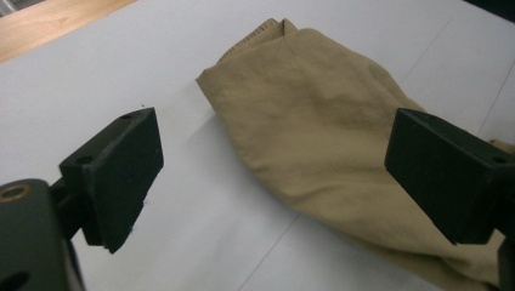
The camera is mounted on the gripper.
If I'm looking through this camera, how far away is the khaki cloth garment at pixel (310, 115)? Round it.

0.21 metres

